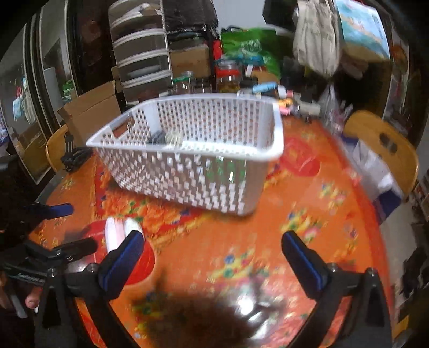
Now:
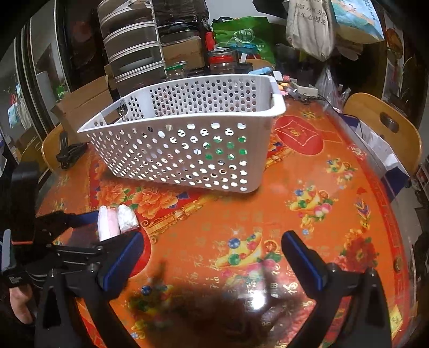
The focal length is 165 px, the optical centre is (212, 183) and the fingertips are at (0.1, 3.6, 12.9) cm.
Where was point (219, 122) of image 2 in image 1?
[222, 156]
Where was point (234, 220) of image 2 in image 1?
[230, 239]
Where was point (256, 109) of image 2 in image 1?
[257, 133]
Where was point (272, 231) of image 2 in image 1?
[263, 251]
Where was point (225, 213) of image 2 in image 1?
[222, 232]
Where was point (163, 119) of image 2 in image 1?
[171, 150]
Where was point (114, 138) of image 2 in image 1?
[123, 156]
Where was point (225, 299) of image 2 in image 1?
[218, 308]
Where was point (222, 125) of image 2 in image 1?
[225, 158]
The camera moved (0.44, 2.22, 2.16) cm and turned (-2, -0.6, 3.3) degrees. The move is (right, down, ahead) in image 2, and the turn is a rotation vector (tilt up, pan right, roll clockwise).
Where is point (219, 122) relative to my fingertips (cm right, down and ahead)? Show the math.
In image 1: (222, 156)
Lens distortion: too large to triangulate
Estimated depth ≈ 13.6 cm
Right of the camera ≈ 0.6 cm
Down from the camera ≈ -5.3 cm
From the fingertips = (right, down, depth) − fingertips = (0.6, -5.3, 13.6) − (0.1, 3.6, 12.9) = (0.5, -8.9, 0.7) cm
Between the fingers? no
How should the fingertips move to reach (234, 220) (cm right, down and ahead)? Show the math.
In image 1: (230, 239)
Lens distortion: too large to triangulate
Estimated depth ≈ 20.2 cm
Right of the camera = (x − centre x) × depth ÷ focal length = (234 − 212) × 20.2 ÷ 165 = 2.7 cm
Down from the camera = (y − centre y) × depth ÷ focal length = (220 − 183) × 20.2 ÷ 165 = 4.5 cm
From the fingertips = (right, down, depth) − fingertips = (2.7, 4.5, 20.2) − (0.1, 3.6, 12.9) = (2.6, 0.9, 7.3) cm
Between the fingers? no
